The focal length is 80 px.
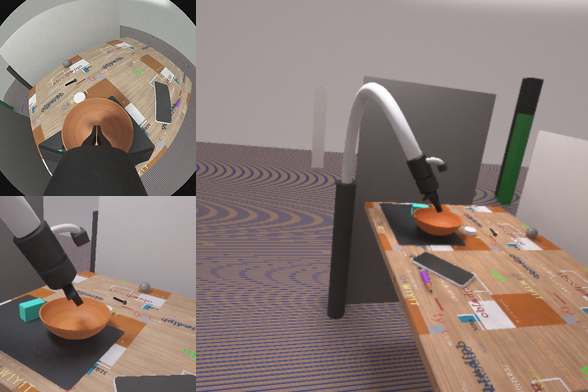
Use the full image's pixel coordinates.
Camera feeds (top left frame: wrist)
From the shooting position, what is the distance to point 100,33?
1.428 ft

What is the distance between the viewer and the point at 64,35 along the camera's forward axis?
324mm

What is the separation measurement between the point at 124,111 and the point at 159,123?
0.474 ft

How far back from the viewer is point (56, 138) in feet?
0.652

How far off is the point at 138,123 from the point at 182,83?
1.154 ft

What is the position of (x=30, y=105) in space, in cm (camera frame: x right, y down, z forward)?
(-35.1, 4.0, 28.1)

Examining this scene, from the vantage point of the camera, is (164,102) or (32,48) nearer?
(164,102)

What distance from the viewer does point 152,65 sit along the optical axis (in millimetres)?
280

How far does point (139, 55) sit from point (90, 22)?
1.293ft

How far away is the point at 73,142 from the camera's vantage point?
6.52 inches

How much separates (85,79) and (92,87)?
5.0 cm

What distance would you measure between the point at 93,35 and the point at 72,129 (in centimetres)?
59.9

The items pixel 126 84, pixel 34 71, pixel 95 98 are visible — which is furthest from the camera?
pixel 34 71

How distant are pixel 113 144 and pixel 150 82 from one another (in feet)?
0.842

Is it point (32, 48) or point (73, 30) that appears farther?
point (73, 30)

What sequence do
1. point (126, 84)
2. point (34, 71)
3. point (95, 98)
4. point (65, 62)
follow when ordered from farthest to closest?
point (34, 71)
point (65, 62)
point (126, 84)
point (95, 98)

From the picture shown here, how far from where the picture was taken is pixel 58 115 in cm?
23.6

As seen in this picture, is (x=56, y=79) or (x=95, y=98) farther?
(x=56, y=79)

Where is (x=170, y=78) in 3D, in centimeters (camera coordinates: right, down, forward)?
(34.9, -9.6, 23.4)

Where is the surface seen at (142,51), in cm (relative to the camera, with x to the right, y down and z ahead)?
(26.9, -27.6, 33.7)

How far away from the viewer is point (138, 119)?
0.193 meters

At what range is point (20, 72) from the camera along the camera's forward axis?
11.21 inches

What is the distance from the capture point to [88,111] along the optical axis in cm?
20.6
